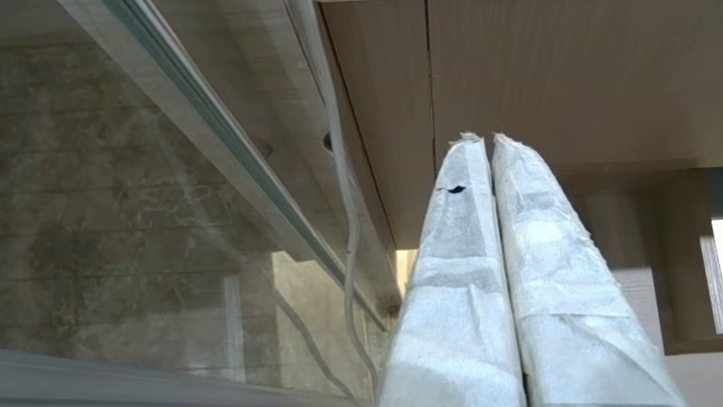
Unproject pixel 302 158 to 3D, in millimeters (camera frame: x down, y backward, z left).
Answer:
(-29, -414, 38)

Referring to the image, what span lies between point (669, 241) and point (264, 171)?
1.911ft

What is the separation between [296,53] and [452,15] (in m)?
0.099

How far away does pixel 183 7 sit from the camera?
241 millimetres

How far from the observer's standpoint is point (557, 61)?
386 mm

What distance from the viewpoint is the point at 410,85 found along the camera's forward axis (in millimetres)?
420

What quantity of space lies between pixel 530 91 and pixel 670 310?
1.509ft

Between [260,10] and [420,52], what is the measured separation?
13.7 cm

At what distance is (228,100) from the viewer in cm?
29.0

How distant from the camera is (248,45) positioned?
0.964 feet

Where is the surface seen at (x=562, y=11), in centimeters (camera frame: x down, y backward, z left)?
(-10.7, -33.4, -11.2)

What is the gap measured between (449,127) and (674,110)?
0.572ft

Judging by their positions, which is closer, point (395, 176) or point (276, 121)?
point (276, 121)

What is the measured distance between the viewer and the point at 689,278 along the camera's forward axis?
0.680m

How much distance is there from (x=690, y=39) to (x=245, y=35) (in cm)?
26.4

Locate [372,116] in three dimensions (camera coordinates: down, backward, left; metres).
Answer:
(-0.065, -0.465, -0.009)

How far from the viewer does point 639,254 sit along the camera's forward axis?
761 mm

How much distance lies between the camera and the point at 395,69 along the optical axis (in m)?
0.400

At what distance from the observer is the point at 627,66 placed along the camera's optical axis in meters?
0.389
